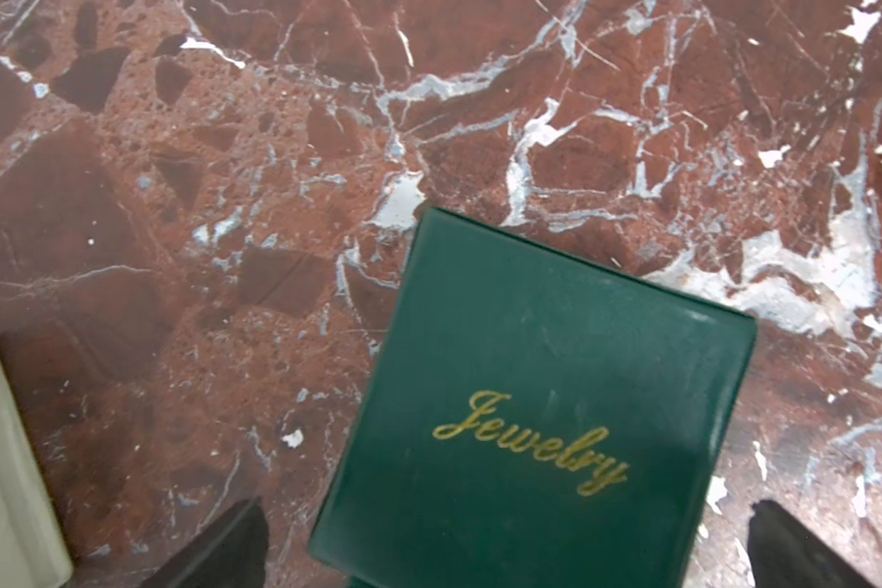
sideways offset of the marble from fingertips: 12 centimeters left
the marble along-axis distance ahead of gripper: 13 centimeters
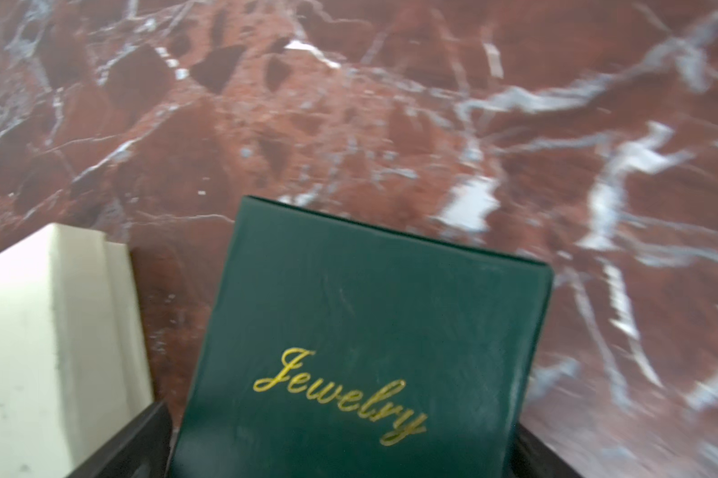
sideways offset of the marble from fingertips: 7 centimeters right
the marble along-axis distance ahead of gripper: 5 centimeters
